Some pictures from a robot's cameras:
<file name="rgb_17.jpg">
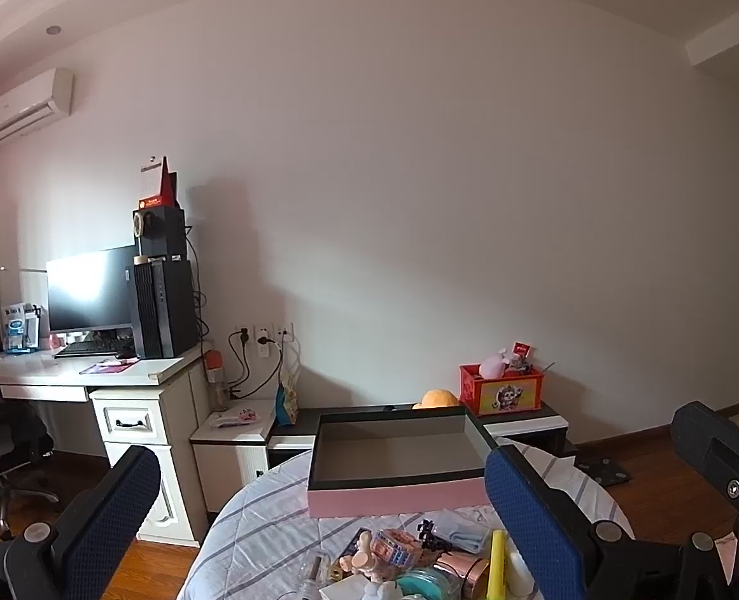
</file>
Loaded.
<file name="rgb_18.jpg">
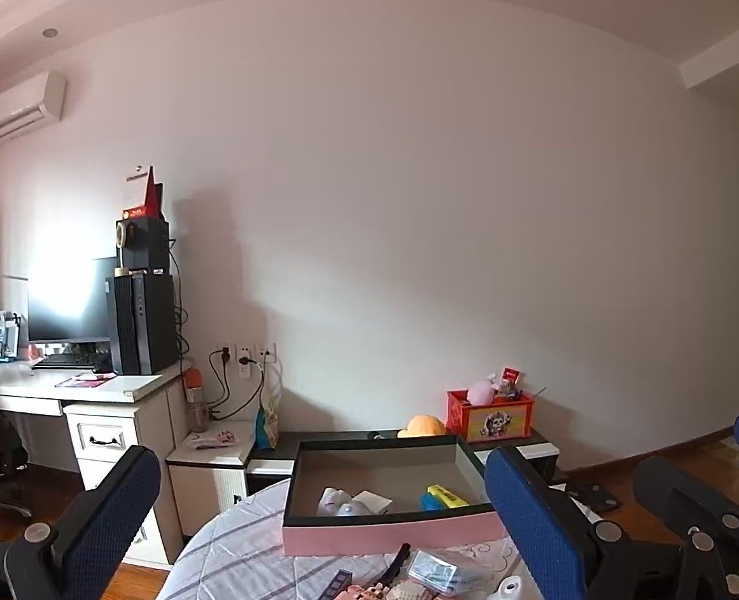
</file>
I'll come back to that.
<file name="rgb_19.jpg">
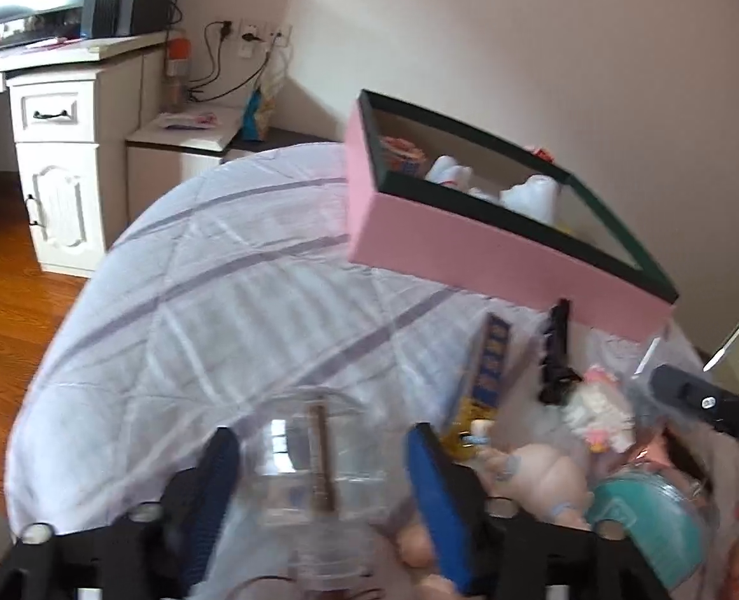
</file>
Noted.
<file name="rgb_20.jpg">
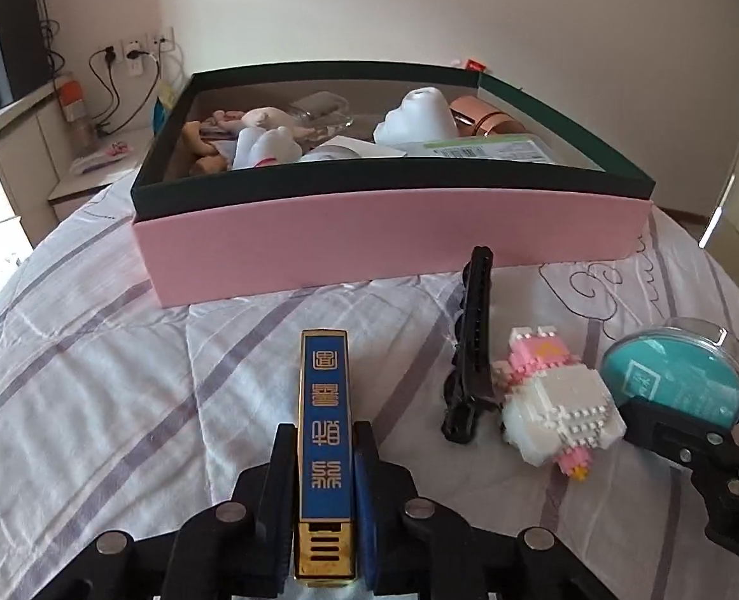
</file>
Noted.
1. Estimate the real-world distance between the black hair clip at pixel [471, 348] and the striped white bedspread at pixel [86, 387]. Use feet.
I'd say 0.5ft.
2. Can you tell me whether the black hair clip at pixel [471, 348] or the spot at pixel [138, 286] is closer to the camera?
The black hair clip at pixel [471, 348] is nearer.
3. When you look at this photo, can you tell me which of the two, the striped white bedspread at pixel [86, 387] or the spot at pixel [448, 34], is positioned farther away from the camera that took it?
That would be the spot at pixel [448, 34].
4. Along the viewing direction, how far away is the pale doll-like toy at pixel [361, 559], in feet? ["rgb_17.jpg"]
Somewhere near 1.0ft.
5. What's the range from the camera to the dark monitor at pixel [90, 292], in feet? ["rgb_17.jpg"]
Depth: 4.8ft.
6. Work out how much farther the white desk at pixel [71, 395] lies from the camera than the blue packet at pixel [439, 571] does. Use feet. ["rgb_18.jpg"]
My estimate is 2.3ft.
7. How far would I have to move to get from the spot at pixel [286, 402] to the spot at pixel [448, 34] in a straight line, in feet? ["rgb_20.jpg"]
4.8ft or so.
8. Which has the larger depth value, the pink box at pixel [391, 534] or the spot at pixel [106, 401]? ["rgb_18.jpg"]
I'd go with the spot at pixel [106, 401].
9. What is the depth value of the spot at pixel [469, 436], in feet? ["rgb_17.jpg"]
It's 2.2ft away.
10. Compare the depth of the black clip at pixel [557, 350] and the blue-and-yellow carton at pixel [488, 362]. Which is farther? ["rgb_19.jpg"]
The black clip is deeper.
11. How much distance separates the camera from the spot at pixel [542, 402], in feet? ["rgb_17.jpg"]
That's 5.3ft.
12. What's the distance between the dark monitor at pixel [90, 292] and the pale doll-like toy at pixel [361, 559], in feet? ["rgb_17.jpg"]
Just about 5.7ft.
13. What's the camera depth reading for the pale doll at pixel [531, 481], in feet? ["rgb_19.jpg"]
Somewhere near 0.4ft.
